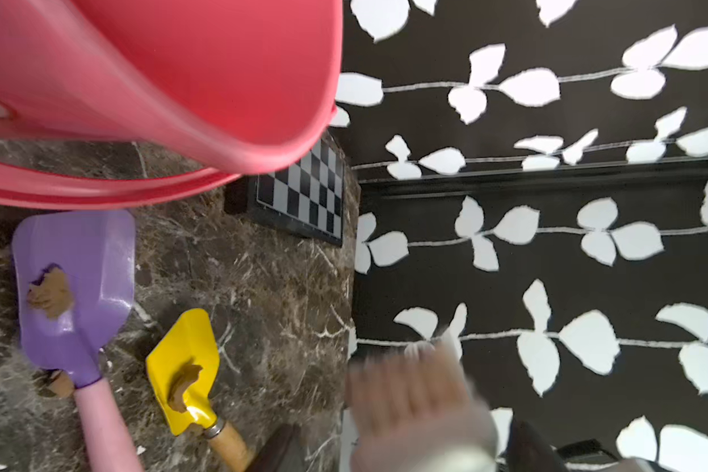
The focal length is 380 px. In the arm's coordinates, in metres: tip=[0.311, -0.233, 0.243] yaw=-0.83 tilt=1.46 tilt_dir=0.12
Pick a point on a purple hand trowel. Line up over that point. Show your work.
Purple hand trowel: pixel (84, 242)
Where the gripper would land: (398, 438)
Gap right in the image ~ 0.067 m, after correcting for the viewing angle (in raw pixels, the point is left of the landing spot)
Gap up in the image ~ 0.097 m
Image right, in the arm's axes = (cos(yaw), sin(yaw)) = (cos(-0.83), sin(-0.83)) = (0.675, -0.738)
Image up, in the arm's axes = (-sin(yaw), cos(yaw)) = (0.738, 0.675)
Move = gap right * image right + gap up * image up = 0.067 * (0.675, -0.738) + 0.097 * (0.738, 0.675) = (0.117, 0.016) m
Target = tip + move = (0.311, -0.233) + (0.117, 0.016) = (0.428, -0.217) m
Distance to move = sqrt(0.117**2 + 0.016**2) = 0.118 m
Lined up already (within 0.02 m)? 0.118 >= 0.02, so no
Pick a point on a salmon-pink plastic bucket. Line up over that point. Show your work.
Salmon-pink plastic bucket: pixel (65, 15)
Where the gripper would land: (398, 438)
Gap right in the image ~ -0.074 m
Gap up in the image ~ 0.062 m
Image right, in the arm's axes = (cos(yaw), sin(yaw)) = (cos(-0.83), sin(-0.83)) = (0.675, -0.738)
Image up, in the arm's axes = (-sin(yaw), cos(yaw)) = (0.738, 0.675)
Move = gap right * image right + gap up * image up = -0.074 * (0.675, -0.738) + 0.062 * (0.738, 0.675) = (-0.004, 0.096) m
Target = tip + move = (0.311, -0.233) + (-0.004, 0.096) = (0.307, -0.137) m
Distance to move = sqrt((-0.004)**2 + 0.096**2) = 0.096 m
Lined up already (within 0.02 m)? 0.096 >= 0.02, so no
